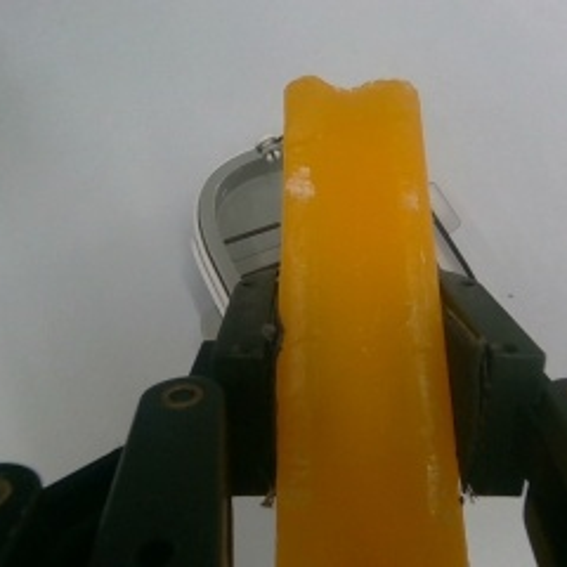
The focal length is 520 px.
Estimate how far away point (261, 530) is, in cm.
21.2
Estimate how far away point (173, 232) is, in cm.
25.0
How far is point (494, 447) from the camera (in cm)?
7.7
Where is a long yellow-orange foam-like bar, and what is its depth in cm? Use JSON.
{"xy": [369, 509], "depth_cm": 7.6}
